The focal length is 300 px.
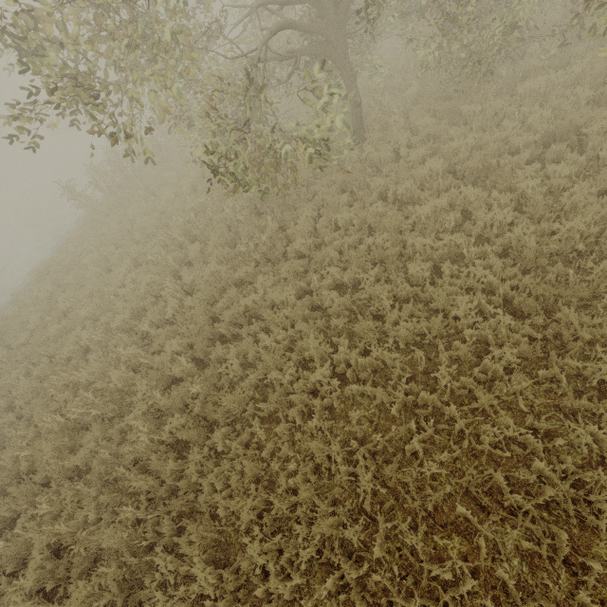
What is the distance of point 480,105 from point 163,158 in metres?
14.4

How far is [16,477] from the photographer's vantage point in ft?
23.9

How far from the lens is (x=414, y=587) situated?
3812mm

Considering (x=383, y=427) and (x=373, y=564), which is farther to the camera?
(x=383, y=427)

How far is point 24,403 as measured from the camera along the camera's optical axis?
8.62m

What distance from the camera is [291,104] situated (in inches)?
511

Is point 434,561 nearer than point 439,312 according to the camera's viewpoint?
Yes

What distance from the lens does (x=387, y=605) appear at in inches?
150

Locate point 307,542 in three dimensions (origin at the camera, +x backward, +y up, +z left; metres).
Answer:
(-4.49, -3.53, -0.06)

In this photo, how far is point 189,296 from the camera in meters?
8.20

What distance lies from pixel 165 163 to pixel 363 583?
17.3m

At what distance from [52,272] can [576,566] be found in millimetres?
17153

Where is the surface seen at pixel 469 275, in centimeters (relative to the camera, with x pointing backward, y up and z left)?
(-562, 52, -308)

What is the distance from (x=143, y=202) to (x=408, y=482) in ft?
45.4

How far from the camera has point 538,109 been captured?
24.3 ft

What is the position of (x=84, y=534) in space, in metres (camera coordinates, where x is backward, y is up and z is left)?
(-5.28, -4.02, 3.80)

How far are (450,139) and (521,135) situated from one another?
165cm

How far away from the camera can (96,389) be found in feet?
24.4

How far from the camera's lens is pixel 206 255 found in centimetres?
923

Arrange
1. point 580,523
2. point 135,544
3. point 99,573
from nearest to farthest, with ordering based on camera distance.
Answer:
1. point 580,523
2. point 99,573
3. point 135,544

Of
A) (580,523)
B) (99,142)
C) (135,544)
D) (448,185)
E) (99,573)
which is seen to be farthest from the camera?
(99,142)

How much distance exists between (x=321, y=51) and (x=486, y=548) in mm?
10601

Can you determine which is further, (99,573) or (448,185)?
(448,185)
